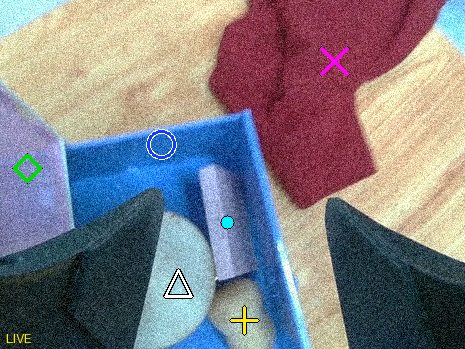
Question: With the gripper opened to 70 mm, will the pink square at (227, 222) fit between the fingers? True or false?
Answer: true

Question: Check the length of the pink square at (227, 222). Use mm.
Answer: 77

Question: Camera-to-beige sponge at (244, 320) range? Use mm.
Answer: 228

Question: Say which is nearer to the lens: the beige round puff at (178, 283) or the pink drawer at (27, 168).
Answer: pink drawer

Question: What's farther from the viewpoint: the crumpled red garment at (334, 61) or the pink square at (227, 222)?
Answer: crumpled red garment

